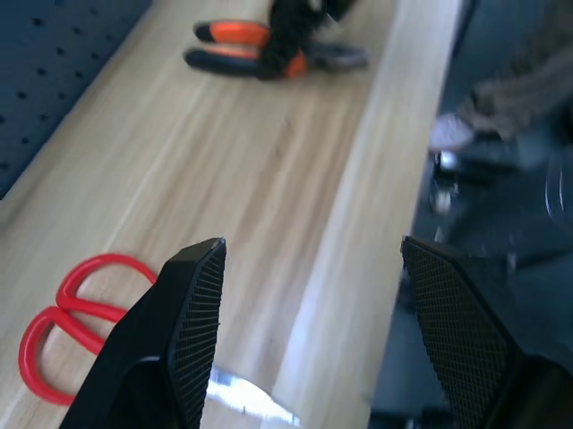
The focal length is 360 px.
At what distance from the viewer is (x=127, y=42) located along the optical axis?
0.353 metres

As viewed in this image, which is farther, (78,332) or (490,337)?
(78,332)

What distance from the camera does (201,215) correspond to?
0.874 feet

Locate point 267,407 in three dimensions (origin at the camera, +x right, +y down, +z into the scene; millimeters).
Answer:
(-11, 116, 212)

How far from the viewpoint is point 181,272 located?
0.254ft

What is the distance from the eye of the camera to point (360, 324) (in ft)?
0.753

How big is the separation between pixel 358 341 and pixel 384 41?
0.911ft

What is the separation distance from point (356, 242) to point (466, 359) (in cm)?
18.4

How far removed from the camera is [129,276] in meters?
0.248

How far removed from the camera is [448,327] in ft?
0.253

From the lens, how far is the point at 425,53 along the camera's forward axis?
328 mm

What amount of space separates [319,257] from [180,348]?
0.190 m

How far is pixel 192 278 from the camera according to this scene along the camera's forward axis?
2.98 inches

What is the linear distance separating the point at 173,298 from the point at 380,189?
22.6cm

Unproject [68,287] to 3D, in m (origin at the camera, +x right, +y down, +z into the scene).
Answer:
(-0.149, 0.049, 0.240)

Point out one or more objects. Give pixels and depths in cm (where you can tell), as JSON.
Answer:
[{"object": "blurry shoe", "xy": [452, 133]}, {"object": "red scissors", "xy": [82, 334], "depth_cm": 22.4}]

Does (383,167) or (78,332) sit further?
(383,167)

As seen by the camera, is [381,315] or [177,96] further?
[177,96]
